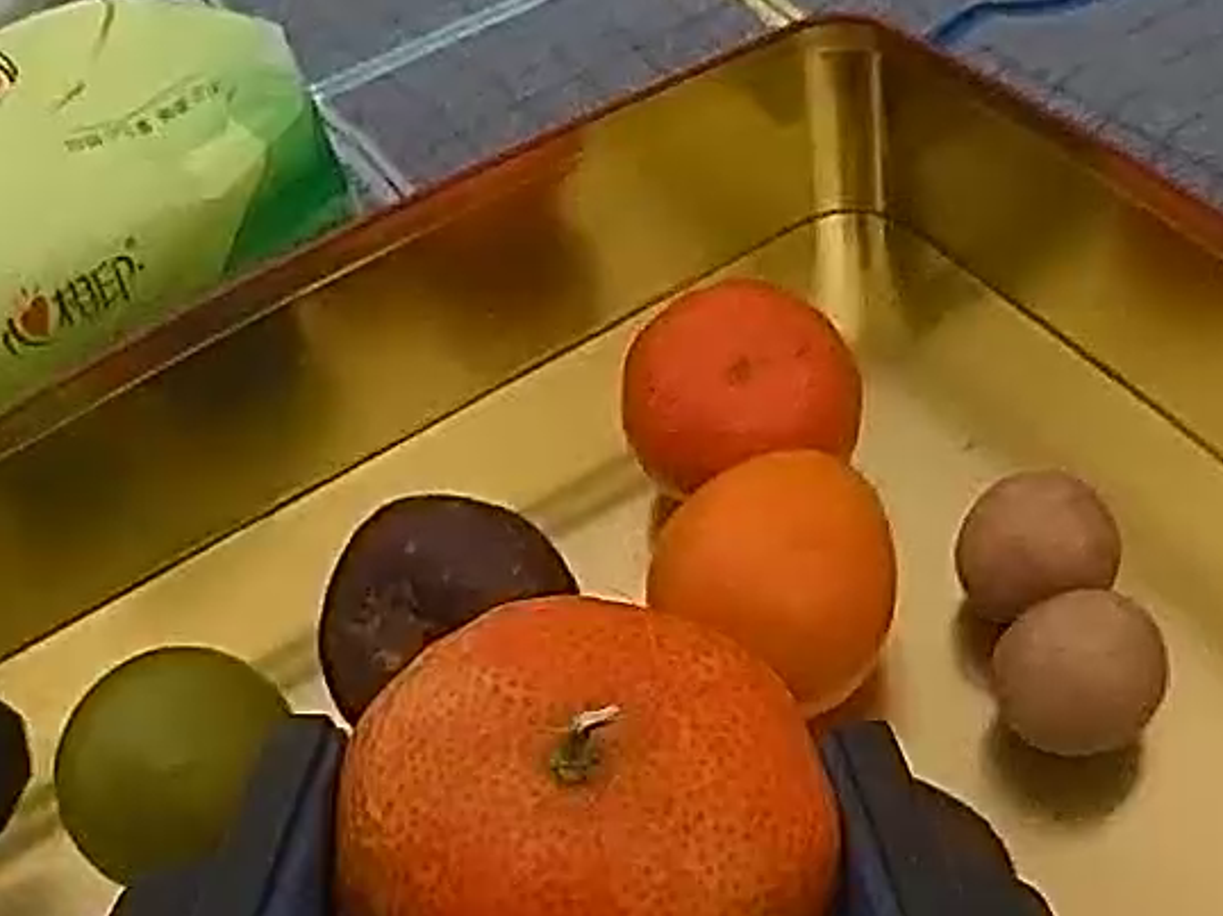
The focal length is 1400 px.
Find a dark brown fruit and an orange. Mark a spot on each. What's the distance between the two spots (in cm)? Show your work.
Dark brown fruit: at (435, 555), depth: about 20.0 cm
Orange: at (776, 555), depth: about 19.0 cm
Difference across the image: about 4.8 cm
Depth difference = 20.0 - 19.0 = 1.0 cm
Total distance = sqrt(difference across the image^2 + depth difference^2) = sqrt(4.8^2 + 1.0^2) = 4.9 cm
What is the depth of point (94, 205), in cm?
26.1
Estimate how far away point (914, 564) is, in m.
0.225
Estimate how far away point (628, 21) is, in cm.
35.9
